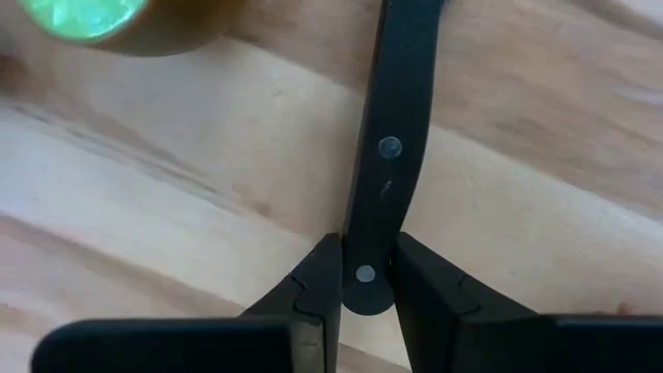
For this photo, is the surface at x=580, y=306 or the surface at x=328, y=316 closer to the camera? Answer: the surface at x=328, y=316
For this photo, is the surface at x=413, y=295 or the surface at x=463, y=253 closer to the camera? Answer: the surface at x=413, y=295
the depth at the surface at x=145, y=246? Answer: 124 mm
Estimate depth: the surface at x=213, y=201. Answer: 114 mm
